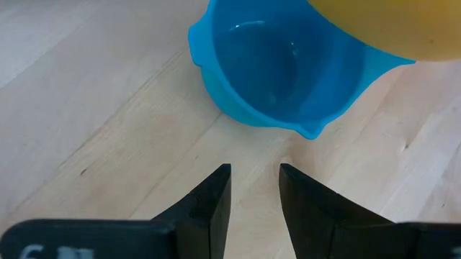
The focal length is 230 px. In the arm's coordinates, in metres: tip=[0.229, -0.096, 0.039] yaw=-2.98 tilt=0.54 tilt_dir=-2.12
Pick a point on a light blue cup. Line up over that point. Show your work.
Light blue cup: pixel (289, 70)
Spot straight below the gripper: (222, 164)
Gap right in the image ≈ 0.043 m
Gap up in the image ≈ 0.064 m
Image right, in the arm's axes = (cos(yaw), sin(yaw)) = (cos(-2.98), sin(-2.98)) = (-0.987, -0.161)
Image up, in the arm's axes = (-sin(yaw), cos(yaw)) = (0.161, -0.987)
Move = gap right × image right + gap up × image up = 0.043 × (-0.987, -0.161) + 0.064 × (0.161, -0.987) = (-0.032, -0.070) m
Goal = tip + move = (0.229, -0.096) + (-0.032, -0.070) = (0.197, -0.166) m
Distance to move = √((-0.032)² + (-0.070)²) = 0.077 m
Lined up already (within 0.02 m)? 0.077 ≥ 0.02, so no
